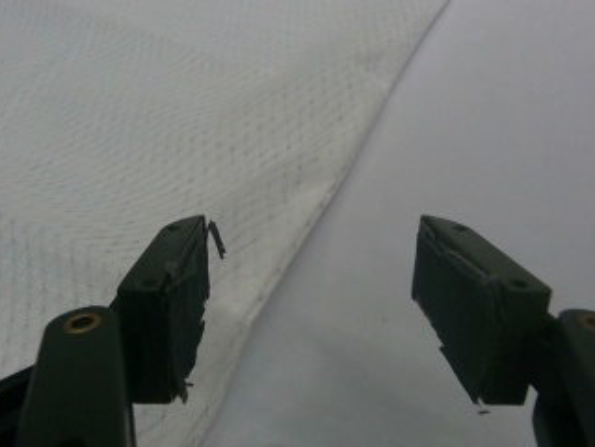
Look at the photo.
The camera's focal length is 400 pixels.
### From where this photo was taken, how far away is the point at x=73, y=140? In centimetres, please. No need to be exact.
~20 centimeters

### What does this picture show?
Two dark gripper fingers with worn, ragged pads are held open above a white surface, with a white textured mesh-like fabric covering the left side.

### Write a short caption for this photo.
Open gripper over white fabric

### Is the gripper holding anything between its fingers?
No, nothing is gripped.

### If you stretched a string from pixel x=581, y=216 straight to the point at x=73, y=140, how long would it be? In centimetres, please. No need to be exact.
~24 centimeters

